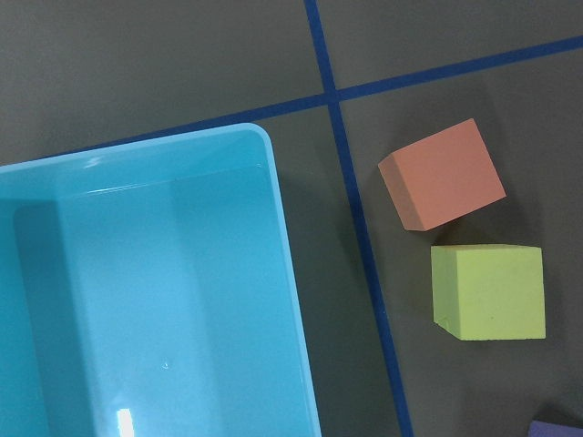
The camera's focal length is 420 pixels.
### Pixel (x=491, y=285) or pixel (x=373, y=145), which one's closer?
Pixel (x=491, y=285).

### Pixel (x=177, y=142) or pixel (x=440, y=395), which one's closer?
Pixel (x=177, y=142).

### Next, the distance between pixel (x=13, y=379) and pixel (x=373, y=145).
341 millimeters.

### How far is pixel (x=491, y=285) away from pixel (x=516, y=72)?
184 millimeters.

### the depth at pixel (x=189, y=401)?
353 millimeters.

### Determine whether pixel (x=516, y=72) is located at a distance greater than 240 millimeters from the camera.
Yes.

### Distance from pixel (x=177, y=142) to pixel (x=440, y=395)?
291 millimeters.

